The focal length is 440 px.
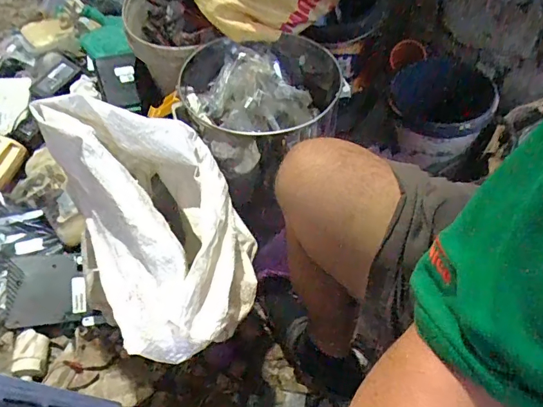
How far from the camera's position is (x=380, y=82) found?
1.016 meters

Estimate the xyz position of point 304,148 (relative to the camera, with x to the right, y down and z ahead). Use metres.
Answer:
(0.039, -0.065, 0.513)

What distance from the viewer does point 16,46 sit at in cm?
114.0

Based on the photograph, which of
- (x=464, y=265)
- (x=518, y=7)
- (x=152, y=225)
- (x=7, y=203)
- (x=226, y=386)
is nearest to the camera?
(x=464, y=265)

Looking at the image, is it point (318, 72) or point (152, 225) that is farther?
point (318, 72)

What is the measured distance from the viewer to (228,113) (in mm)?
798

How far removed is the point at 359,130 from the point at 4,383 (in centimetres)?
96.6

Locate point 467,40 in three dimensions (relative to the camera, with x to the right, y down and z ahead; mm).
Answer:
(507, -422, 1125)

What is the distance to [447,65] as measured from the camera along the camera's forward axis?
1015mm

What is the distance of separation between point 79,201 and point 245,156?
286mm

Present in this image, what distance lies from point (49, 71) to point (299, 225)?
888 mm

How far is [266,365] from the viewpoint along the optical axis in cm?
86.9

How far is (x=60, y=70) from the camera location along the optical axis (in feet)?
3.533

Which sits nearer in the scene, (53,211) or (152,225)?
(152,225)

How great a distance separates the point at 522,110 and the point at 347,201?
70.3 cm

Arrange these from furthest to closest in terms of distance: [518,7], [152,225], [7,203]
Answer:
[518,7] → [7,203] → [152,225]

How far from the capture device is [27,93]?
1077 millimetres

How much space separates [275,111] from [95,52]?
64.1 centimetres

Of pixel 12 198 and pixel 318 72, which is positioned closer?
pixel 318 72

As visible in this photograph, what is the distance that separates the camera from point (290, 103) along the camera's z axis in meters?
0.800

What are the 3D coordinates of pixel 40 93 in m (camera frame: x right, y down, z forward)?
(-0.566, -0.271, 1.070)

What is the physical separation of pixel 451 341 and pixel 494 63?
3.220ft

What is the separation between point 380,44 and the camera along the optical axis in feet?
3.392
